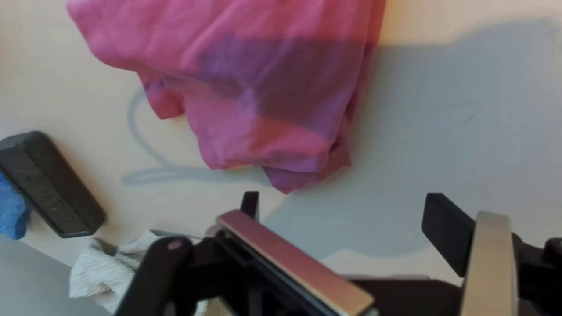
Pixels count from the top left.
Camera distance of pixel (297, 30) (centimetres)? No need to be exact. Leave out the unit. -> 19
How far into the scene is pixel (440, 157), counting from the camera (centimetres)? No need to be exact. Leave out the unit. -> 28
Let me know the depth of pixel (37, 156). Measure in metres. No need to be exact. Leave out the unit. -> 0.33
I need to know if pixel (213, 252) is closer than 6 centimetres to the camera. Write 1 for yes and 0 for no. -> 0
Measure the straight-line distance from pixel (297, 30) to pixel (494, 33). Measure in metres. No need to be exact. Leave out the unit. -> 0.13
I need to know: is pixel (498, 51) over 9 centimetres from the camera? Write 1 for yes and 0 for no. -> 1
